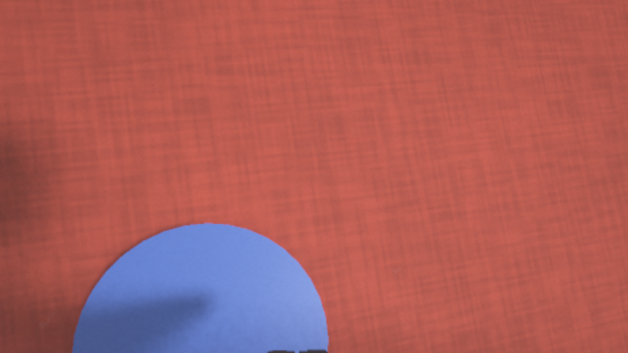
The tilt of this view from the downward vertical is 19°.
